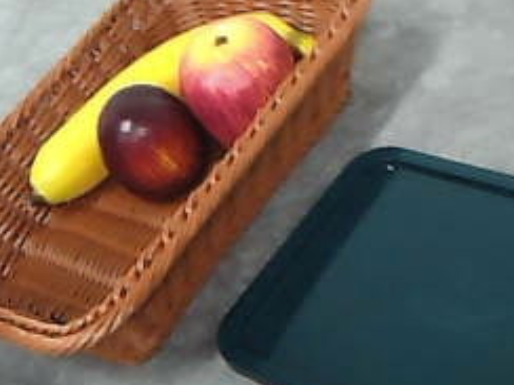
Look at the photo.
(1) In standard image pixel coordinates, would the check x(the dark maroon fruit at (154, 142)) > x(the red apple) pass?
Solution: no
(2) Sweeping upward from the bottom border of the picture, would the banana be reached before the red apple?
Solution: yes
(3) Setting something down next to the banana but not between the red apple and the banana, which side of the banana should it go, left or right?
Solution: left
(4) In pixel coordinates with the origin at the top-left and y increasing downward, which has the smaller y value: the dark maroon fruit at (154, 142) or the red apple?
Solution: the red apple
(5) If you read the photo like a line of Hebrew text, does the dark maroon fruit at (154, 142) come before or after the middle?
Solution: after
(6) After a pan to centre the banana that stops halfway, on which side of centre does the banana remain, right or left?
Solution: left
